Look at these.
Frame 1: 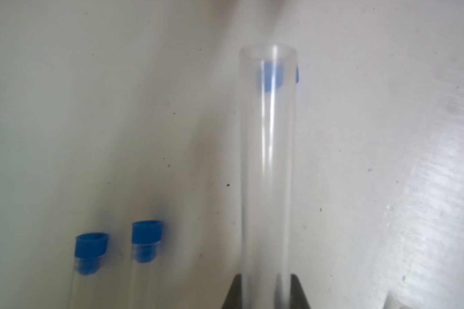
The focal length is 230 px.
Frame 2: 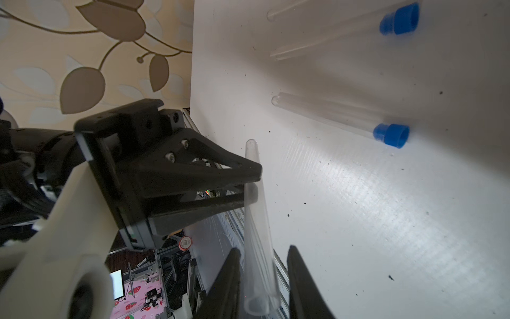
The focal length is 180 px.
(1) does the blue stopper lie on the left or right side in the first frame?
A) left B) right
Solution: A)
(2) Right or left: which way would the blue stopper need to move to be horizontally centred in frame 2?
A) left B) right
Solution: A)
